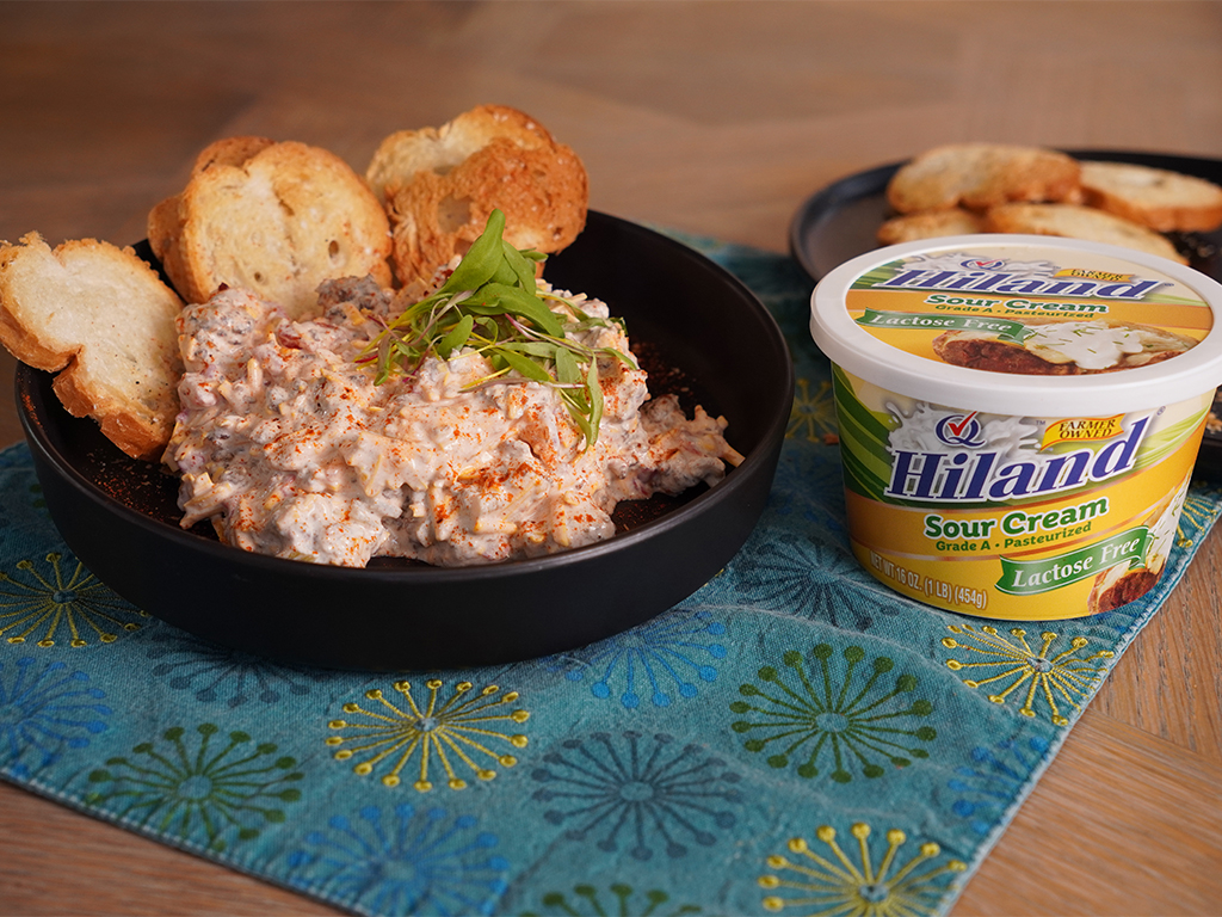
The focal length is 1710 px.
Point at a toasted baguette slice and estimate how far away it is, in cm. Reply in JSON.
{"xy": [270, 223], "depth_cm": 56.7}
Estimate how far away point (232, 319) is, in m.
0.493
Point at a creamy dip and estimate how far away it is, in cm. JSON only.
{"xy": [409, 441], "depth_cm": 44.9}
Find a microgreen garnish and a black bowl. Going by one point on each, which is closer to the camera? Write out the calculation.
Microgreen garnish: at (501, 327), depth ~ 48.5 cm
Black bowl: at (451, 598), depth ~ 42.7 cm
Comparison: 42.7 < 48.5
Answer: black bowl
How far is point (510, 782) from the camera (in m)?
0.424
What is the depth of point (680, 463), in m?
0.491
